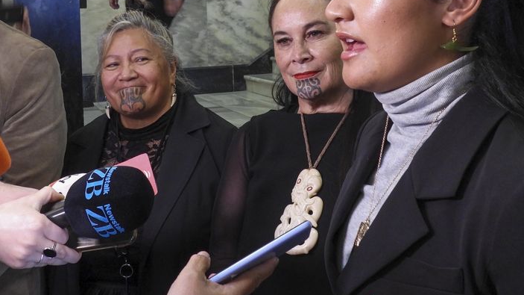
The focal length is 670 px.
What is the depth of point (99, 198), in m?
1.201
